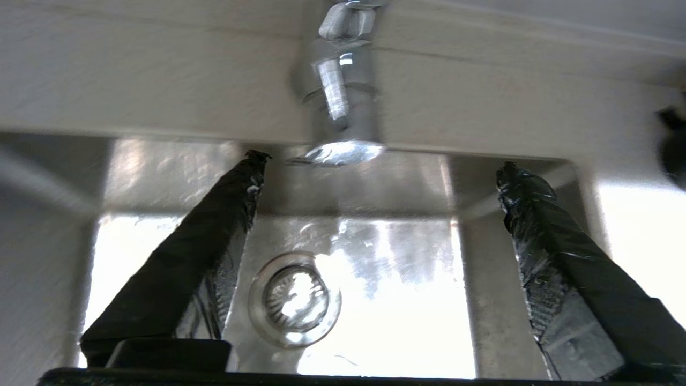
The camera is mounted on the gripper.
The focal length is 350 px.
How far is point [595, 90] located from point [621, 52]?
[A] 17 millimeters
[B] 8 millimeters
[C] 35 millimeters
C
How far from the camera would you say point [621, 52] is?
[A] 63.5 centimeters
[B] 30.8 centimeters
B
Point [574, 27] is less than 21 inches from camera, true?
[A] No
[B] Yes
B
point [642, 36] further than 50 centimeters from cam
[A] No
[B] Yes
A
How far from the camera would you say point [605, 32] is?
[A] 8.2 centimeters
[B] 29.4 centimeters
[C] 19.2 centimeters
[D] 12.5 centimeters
B
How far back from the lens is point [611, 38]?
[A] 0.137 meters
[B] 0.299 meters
B
